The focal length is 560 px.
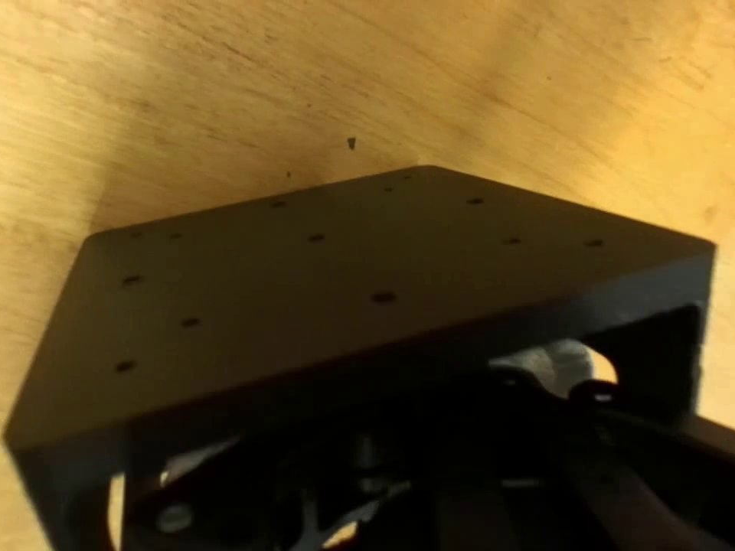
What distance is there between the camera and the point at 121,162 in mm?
194

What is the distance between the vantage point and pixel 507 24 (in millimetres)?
229

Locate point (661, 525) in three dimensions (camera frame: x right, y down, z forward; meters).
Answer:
(0.039, 0.033, 0.077)

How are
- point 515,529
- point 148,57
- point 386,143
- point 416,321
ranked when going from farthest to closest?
1. point 386,143
2. point 148,57
3. point 416,321
4. point 515,529

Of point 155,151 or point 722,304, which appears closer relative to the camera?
point 155,151

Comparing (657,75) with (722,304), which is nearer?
(657,75)

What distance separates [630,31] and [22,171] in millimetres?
249

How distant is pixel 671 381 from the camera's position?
0.122 meters

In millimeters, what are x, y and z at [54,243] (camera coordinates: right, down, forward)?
(-111, -11, 194)

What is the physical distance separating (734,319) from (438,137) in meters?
0.223

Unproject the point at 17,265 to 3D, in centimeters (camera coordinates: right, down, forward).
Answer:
(-12.3, -0.4, 19.2)

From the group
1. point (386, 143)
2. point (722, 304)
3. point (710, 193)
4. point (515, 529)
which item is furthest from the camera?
point (722, 304)

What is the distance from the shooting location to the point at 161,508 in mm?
85

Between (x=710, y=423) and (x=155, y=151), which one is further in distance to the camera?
(x=155, y=151)

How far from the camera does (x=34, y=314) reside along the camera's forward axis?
199mm

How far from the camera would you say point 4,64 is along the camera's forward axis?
0.173 m

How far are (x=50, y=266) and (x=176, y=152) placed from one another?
0.061m

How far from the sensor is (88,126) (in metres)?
0.187

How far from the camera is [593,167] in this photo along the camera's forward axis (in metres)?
0.266

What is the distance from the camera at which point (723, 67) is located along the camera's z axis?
10.75 inches

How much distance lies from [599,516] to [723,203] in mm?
277

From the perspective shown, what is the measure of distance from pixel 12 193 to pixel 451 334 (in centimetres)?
16.6

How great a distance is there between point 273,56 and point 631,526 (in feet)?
0.594
